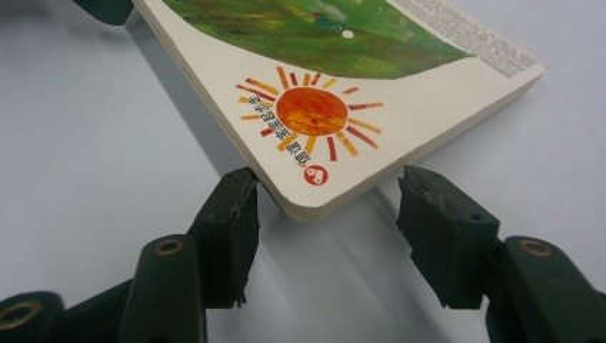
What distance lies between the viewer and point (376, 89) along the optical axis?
10.2cm

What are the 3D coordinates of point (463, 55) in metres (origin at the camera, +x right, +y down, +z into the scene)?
(0.063, -0.046, 0.122)

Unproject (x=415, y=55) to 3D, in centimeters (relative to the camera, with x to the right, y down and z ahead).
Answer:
(4.3, -4.5, 11.9)

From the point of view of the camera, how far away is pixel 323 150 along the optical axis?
0.288 ft

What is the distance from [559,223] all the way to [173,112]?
160 mm

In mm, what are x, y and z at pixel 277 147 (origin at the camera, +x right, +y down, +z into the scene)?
(-7, -6, 88)

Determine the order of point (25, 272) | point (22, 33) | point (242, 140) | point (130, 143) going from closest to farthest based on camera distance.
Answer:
point (242, 140)
point (25, 272)
point (130, 143)
point (22, 33)

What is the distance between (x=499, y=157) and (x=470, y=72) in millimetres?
36

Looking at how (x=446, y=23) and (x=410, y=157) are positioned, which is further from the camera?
(x=446, y=23)

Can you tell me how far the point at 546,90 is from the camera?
0.447 ft

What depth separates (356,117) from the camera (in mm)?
95

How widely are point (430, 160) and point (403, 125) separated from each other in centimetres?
2.7

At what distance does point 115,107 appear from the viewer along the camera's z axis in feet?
0.483

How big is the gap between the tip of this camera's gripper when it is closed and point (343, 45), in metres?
0.057

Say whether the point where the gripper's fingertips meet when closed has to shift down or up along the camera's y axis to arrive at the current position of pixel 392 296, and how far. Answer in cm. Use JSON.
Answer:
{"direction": "down", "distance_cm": 3.4}

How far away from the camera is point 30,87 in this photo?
158 millimetres

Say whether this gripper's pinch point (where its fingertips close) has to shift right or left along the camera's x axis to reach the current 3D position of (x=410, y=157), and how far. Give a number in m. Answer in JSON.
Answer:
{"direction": "right", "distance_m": 0.023}

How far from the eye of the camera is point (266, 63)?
107mm

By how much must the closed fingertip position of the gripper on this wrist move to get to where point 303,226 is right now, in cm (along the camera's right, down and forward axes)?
(-0.8, 1.3, 0.0)

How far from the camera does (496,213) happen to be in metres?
0.110

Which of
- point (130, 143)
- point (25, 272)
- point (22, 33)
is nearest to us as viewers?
point (25, 272)

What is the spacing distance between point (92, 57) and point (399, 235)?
0.179m

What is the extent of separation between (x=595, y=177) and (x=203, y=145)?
153mm

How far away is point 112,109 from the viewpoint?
0.147 m

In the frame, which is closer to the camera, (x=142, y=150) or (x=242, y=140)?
(x=242, y=140)

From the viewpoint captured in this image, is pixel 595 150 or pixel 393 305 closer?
pixel 393 305

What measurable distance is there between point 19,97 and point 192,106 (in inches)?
3.61
